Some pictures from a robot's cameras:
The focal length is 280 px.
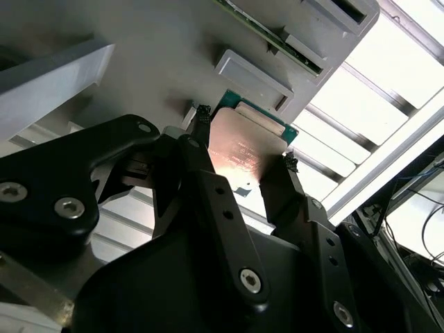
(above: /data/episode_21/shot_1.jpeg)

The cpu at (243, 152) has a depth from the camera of 0.147 m.
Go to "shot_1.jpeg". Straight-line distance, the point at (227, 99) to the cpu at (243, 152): 0.029 m.
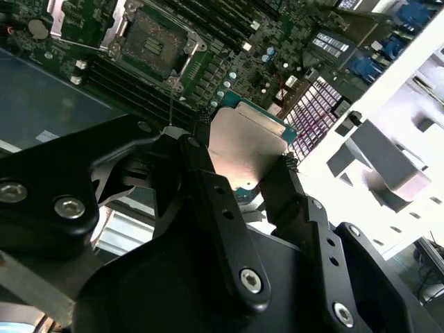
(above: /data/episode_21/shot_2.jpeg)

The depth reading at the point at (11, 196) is 0.059 m.
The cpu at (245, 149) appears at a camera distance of 0.150 m.
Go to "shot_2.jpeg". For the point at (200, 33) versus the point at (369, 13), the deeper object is the point at (200, 33).
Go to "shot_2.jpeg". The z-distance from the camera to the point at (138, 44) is 0.303 m.
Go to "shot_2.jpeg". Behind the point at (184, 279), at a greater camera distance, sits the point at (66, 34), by 0.237 m.
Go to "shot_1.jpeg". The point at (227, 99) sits 0.134 m from the camera.
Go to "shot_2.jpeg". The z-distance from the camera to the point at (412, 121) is 0.363 m.
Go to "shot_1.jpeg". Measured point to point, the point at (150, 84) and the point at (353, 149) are 0.177 m apart.
